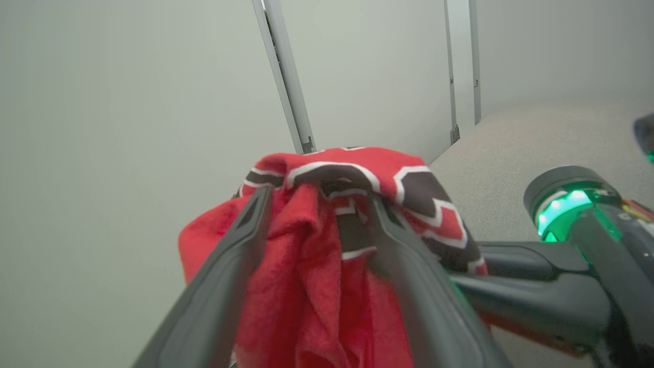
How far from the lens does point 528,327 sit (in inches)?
3.30

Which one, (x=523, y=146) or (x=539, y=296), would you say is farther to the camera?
(x=523, y=146)

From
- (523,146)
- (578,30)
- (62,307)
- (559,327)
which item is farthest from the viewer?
(578,30)

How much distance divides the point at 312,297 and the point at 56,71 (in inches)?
20.49

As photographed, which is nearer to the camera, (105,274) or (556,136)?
(105,274)

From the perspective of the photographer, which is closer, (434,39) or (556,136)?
(556,136)

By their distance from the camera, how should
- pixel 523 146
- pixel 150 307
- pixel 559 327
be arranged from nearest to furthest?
pixel 559 327, pixel 150 307, pixel 523 146

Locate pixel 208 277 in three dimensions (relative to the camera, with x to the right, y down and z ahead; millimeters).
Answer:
(-33, 28, 67)

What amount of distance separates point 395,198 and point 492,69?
146.5 cm

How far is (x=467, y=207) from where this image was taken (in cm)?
46.2

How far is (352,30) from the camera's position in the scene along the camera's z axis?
2.592ft

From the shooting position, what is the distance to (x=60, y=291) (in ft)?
1.237

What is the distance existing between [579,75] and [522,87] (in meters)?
0.202

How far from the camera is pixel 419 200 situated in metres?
0.088

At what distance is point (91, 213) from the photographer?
39.9 cm

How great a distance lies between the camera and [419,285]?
0.065m

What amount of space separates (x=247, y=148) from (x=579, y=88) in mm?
1247

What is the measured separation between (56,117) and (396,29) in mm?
1033

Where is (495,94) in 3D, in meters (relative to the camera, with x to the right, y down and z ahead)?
(0.845, -0.412, 1.231)

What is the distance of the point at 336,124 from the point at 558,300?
0.736 meters

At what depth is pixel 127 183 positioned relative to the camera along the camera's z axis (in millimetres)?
433

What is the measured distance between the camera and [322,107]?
738mm

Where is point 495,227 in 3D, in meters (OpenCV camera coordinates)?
(0.273, 0.083, 0.397)
